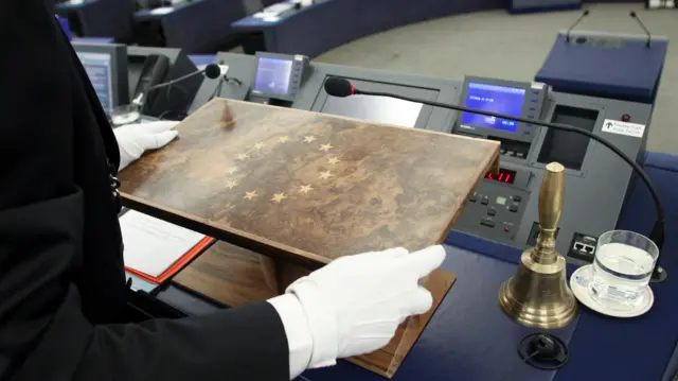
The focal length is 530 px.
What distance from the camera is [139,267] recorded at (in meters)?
0.96

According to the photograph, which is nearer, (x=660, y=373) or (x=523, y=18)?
(x=660, y=373)

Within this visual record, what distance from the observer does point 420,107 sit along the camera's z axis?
126cm

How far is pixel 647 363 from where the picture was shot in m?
0.70

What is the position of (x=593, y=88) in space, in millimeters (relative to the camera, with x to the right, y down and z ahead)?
(609, -243, 1258)

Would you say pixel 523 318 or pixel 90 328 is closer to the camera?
pixel 90 328

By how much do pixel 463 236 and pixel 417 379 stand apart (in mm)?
348

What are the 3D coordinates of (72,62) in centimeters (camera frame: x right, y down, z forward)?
(-28, -13, 55)

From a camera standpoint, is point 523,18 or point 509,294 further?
point 523,18

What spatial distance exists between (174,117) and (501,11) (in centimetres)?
427

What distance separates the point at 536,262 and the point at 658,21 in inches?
182

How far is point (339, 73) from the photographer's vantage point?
141cm

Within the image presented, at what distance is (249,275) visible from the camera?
3.01 ft

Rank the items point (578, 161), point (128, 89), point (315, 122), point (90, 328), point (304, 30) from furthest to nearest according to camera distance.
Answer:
point (304, 30) > point (128, 89) > point (578, 161) > point (315, 122) > point (90, 328)

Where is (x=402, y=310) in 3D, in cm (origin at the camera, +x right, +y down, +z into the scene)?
(8, 15, 66)

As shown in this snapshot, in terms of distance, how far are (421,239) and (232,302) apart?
0.39 metres

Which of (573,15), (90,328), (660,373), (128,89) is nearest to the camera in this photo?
(90,328)

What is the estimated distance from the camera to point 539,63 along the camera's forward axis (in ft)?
12.5

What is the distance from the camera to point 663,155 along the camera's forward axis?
119 cm

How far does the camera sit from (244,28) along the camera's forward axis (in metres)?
3.77

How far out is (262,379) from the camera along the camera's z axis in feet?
1.80

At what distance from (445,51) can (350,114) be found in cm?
320

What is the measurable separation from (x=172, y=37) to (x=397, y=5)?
80.3 inches
